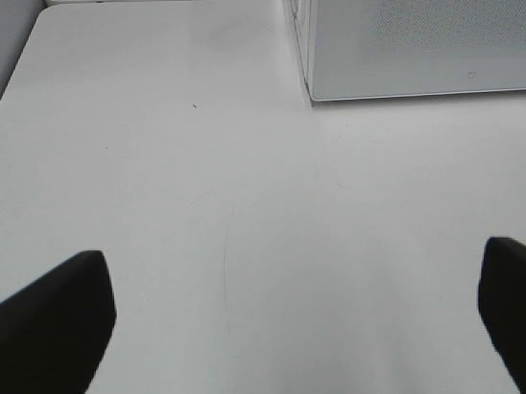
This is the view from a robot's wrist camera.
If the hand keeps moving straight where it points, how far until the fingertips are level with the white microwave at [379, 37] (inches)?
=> 15.1in
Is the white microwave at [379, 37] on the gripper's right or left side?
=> right
